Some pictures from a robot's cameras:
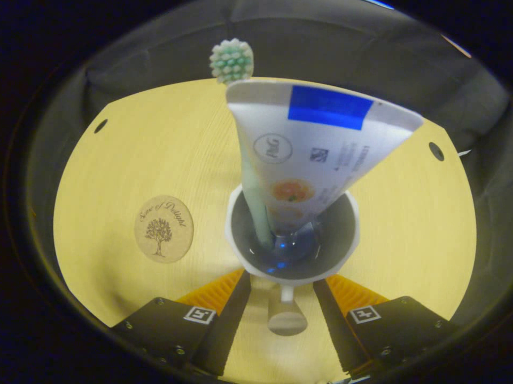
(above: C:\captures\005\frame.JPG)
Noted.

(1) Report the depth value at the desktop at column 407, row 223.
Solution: Maybe 160 mm.
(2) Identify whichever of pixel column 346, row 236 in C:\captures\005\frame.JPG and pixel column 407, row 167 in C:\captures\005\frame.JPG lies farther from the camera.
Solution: Pixel column 407, row 167 in C:\captures\005\frame.JPG, I'd say.
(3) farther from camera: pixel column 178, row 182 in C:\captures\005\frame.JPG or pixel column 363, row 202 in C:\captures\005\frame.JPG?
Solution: I'd go with pixel column 178, row 182 in C:\captures\005\frame.JPG.
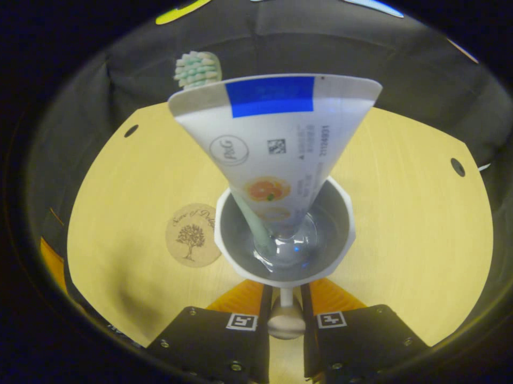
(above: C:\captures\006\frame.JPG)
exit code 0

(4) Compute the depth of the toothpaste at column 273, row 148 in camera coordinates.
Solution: Estimated at 43 mm.
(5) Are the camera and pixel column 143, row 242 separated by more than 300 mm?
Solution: no
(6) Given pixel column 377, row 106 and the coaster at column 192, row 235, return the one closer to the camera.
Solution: The coaster at column 192, row 235 sits closer.
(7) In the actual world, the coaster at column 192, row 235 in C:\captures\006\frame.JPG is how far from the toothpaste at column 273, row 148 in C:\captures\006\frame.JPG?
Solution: That's roughly 194 mm.
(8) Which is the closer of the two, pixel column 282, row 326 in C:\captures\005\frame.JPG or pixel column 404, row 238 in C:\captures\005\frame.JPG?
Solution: Pixel column 282, row 326 in C:\captures\005\frame.JPG is nearer the lens.
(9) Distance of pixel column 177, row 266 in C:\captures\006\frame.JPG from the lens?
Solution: Roughly 188 mm from the viewpoint.
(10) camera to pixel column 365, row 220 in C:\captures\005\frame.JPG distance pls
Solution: 171 mm from the camera.
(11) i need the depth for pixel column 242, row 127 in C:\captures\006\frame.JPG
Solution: 39 mm from the camera.
